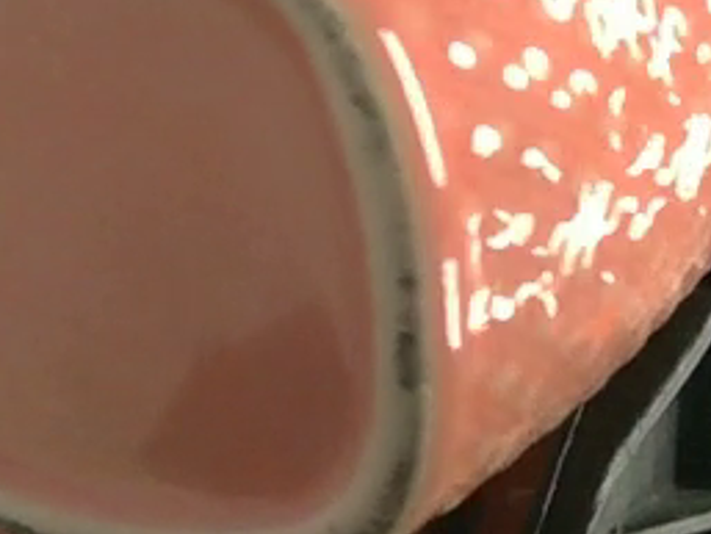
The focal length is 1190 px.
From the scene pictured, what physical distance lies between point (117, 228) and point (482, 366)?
0.082 feet

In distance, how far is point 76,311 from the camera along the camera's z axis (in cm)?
8.4

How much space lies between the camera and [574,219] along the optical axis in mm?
82

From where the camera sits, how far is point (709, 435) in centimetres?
18.1

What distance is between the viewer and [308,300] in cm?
7.4

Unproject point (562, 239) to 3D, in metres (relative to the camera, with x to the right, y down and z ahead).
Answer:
(0.014, -0.002, 0.081)

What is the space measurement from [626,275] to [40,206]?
0.042 metres

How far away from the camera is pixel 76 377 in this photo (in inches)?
3.39

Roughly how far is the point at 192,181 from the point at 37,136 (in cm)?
1.1

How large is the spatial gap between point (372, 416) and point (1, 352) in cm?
2.9

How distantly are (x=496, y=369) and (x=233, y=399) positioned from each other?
0.057 feet

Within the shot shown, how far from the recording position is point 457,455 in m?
0.078

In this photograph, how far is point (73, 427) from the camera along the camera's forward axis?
0.088m

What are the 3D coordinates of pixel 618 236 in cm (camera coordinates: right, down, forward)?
(2.0, -0.2, 8.8)

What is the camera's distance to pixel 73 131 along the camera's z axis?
0.256 ft

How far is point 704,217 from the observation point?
0.102 m

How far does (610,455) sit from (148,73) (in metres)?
0.097

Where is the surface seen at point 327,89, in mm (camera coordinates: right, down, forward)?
(-1, -10, 68)
